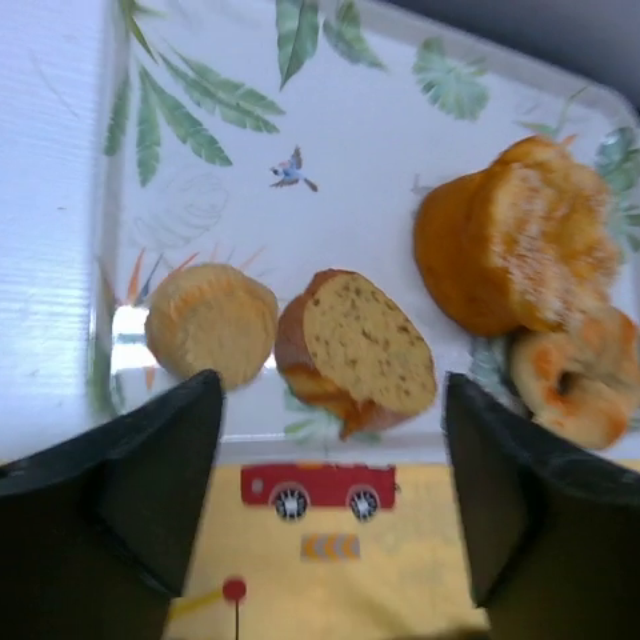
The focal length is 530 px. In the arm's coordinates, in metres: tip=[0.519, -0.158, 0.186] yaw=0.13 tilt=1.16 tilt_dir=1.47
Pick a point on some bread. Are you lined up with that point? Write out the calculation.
Bread: at (352, 356)
Going straight down, the gripper lands at: (205, 409)
Error right in the picture ≈ 0.077 m
Error up in the picture ≈ 0.032 m
Picture right, in the arm's axes = (cos(yaw), sin(yaw)) = (cos(0.13), sin(0.13)) = (0.992, 0.130)
Picture up, in the arm's axes = (-sin(yaw), cos(yaw)) = (-0.130, 0.992)
Move = error right * picture right + error up * picture up = 0.077 * (0.992, 0.130) + 0.032 * (-0.130, 0.992) = (0.072, 0.042) m
Target = tip + move = (0.519, -0.158) + (0.072, 0.042) = (0.591, -0.116) m
Distance to move = sqrt(0.072^2 + 0.042^2) = 0.083 m
Lined up (within 0.02 m)? 0.083 >= 0.02, so no
